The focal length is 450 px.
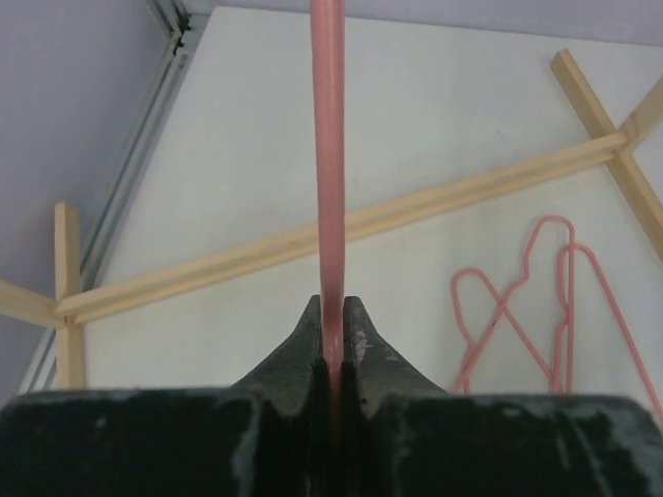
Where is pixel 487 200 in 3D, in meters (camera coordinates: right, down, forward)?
(0.163, -0.050, 0.465)

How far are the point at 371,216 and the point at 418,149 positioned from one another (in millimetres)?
120

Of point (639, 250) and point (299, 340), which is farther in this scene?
point (639, 250)

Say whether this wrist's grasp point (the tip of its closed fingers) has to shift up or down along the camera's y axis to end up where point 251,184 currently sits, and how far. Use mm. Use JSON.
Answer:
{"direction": "up", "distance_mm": 91}

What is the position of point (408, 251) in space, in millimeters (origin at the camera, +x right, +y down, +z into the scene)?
(79, 3, 457)

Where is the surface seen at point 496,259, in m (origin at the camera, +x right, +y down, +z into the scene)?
(0.165, 0.011, 0.443)

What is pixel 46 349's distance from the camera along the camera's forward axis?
487 millimetres

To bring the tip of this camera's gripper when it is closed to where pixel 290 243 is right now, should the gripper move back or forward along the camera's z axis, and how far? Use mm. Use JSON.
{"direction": "forward", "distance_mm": 283}

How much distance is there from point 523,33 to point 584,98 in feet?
0.413

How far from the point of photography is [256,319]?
45.1cm

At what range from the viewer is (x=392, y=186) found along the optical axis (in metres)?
0.484

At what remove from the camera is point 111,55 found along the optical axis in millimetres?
545

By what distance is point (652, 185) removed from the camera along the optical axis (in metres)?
0.451

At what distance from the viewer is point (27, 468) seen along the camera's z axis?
0.031 metres

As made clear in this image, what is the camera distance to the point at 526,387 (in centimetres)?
39.9

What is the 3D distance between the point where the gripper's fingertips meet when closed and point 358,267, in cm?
30.9

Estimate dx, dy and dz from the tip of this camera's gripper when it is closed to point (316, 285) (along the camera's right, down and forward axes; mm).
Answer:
(-17, 18, 307)

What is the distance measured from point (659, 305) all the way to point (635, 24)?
1.054 feet

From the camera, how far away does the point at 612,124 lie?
0.456 metres

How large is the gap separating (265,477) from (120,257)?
1.667 feet

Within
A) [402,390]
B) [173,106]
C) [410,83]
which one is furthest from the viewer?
[173,106]

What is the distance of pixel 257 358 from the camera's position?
17.20 inches

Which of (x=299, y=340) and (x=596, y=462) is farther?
(x=299, y=340)

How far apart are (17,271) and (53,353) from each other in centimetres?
9.4

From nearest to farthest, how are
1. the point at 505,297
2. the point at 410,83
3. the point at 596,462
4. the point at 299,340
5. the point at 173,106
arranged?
the point at 596,462 → the point at 299,340 → the point at 505,297 → the point at 410,83 → the point at 173,106

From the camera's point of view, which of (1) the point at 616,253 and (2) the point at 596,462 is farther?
(1) the point at 616,253

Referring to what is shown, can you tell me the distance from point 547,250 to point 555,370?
11.7 cm
